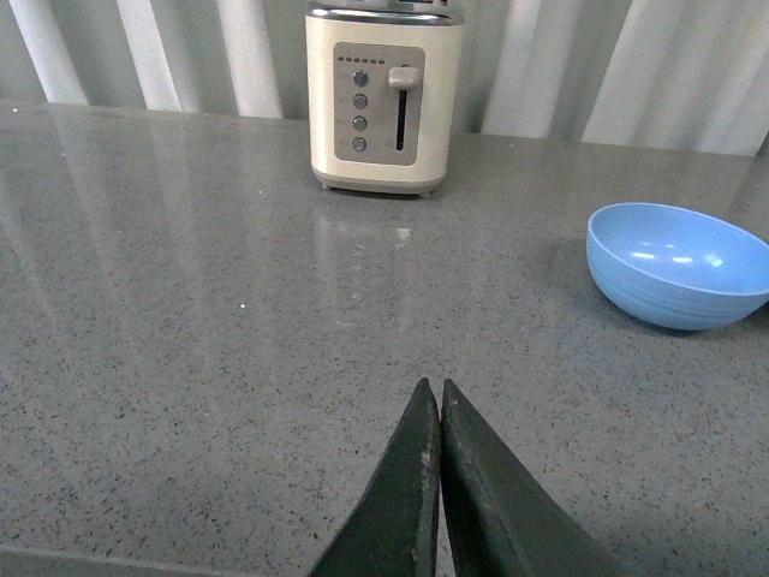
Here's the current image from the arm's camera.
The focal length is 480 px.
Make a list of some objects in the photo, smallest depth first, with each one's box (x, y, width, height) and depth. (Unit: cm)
blue bowl: [586, 203, 183, 128]; 40.7 cm
cream toaster: [305, 0, 159, 196]; 44.3 cm
white curtain: [0, 0, 769, 155]; 68.2 cm

